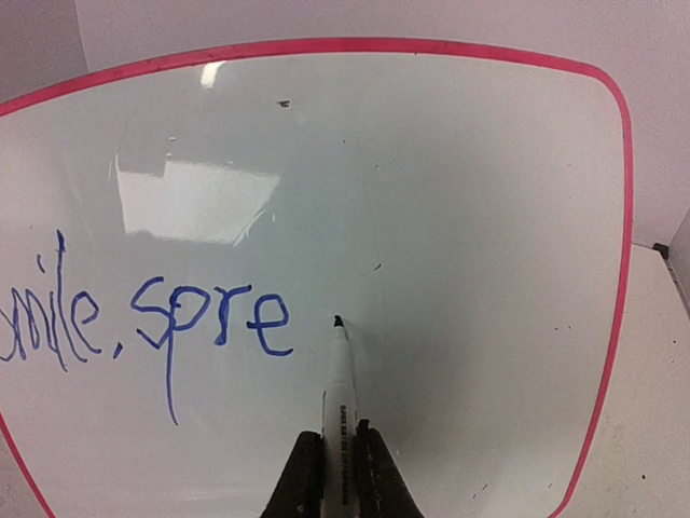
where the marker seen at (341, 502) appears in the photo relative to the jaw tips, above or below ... Below.
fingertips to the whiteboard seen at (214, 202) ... 3.6 in.
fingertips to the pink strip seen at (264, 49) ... 5.3 in.
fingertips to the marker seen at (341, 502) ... 0.9 in.
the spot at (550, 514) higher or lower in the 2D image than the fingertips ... Lower.
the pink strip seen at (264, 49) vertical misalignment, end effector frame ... Up: 4.1 in.
